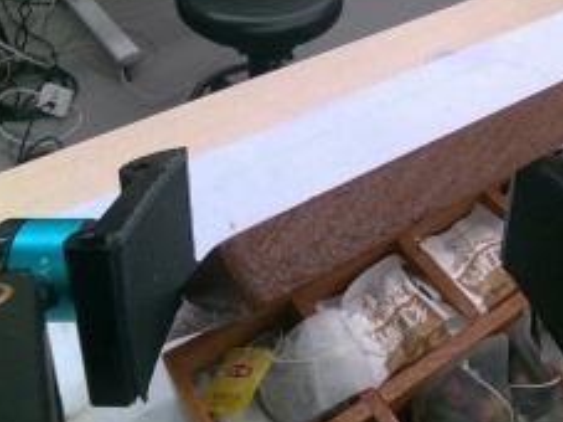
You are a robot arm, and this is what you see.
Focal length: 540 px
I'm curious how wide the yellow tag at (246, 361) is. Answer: 1.8 cm
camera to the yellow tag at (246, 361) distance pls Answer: 23.6 cm
